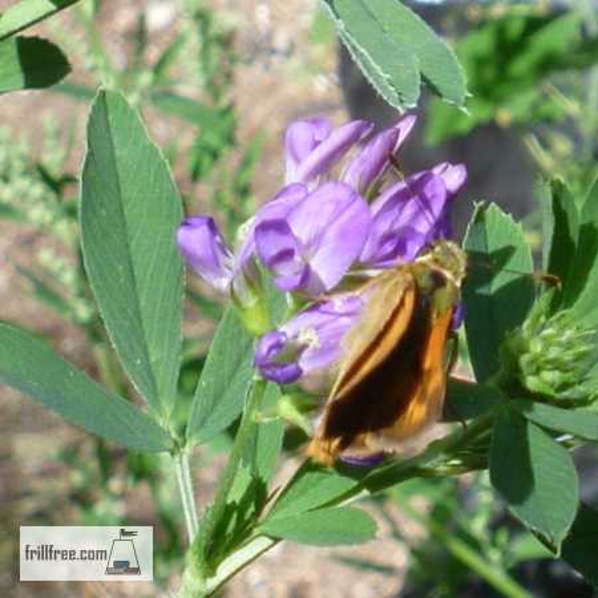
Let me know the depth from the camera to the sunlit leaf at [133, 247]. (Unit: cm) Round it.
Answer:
About 19 cm from the camera.
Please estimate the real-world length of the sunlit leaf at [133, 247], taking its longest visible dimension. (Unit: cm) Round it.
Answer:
3 cm.
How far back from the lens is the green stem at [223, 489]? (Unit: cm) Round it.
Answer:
Close to 18 cm.
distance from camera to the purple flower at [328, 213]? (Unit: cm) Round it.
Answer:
Depth: 18 cm.
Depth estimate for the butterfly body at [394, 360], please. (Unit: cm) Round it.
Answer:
That's 17 cm.
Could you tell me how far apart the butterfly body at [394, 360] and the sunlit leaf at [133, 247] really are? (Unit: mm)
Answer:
My estimate is 32 mm.
